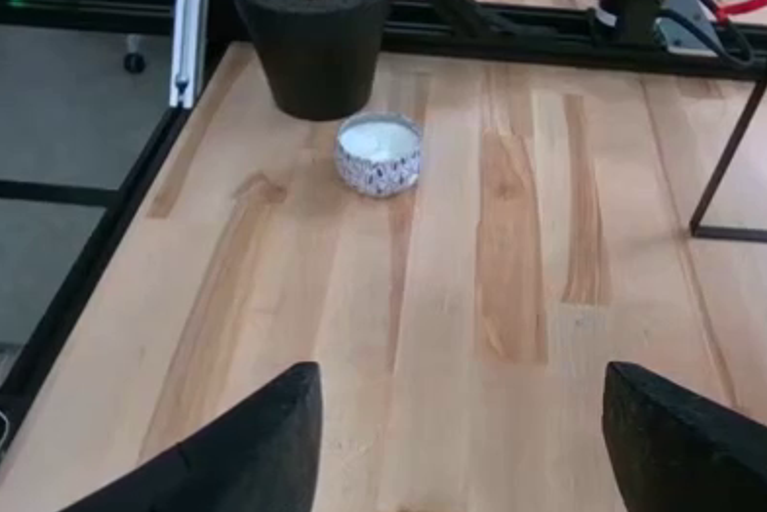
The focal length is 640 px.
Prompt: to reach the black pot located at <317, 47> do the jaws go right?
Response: No

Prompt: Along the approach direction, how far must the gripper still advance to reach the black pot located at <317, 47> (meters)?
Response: Estimated 0.386 meters.

